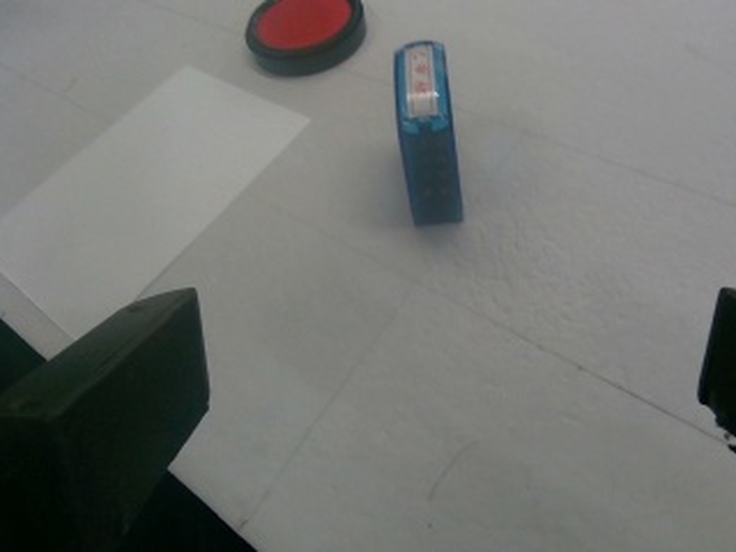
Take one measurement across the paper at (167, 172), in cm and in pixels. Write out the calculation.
Actual span ≈ 14.8 cm
Edges: (25, 294), (256, 97)
Span in pixels = √((256 - 25)² + (294 - 97)²) = 304 px
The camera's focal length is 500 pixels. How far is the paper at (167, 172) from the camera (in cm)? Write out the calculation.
Distance = focal length · actual span / span in pixels = 500 · 14.8 / 304 = 24.3 cm
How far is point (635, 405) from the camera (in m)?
0.165
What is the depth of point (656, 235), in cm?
19.6
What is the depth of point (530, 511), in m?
0.155
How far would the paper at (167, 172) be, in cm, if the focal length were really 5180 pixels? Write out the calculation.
Distance = focal length · actual span / span in pixels = 5180 · 14.8 / 304 = 252.2 cm
